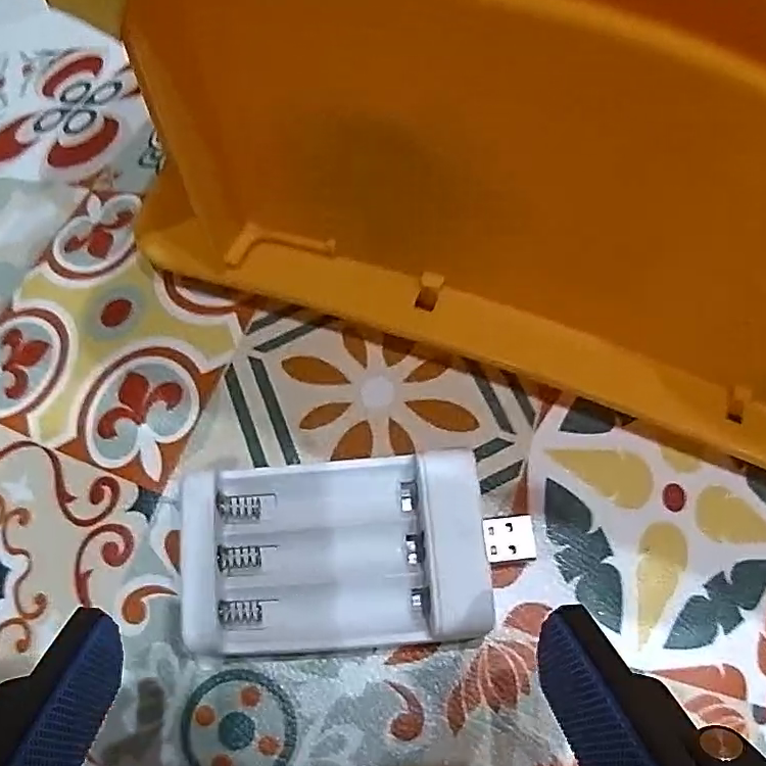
with the orange basket near (576, 125) as reference, is the white USB battery charger up or down in the image down
Right or left? Which way must the orange basket near (576, 125) be moved for it to appear horizontally centred in the photo? left
Against the orange basket near (576, 125), is the white USB battery charger positioned right or left in this shot? left
To be at the white USB battery charger, must the orange basket near (576, 125) go farther from the camera or closer to it? farther
